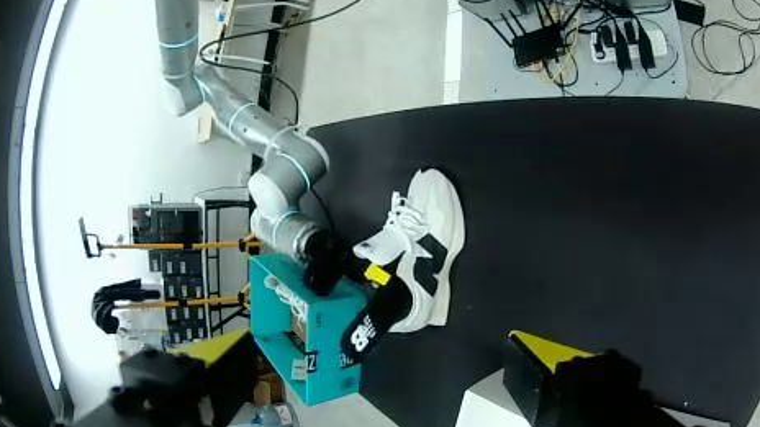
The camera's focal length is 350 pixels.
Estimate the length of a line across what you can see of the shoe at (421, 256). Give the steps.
True size ≈ 22.8 cm
Opposite edges: (392, 194), (446, 310)
Size in pixels = √((446 - 392)² + (310 - 194)²) = 128 px
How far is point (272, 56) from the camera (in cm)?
343.0
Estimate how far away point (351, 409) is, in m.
2.238
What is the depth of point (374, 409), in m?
2.037
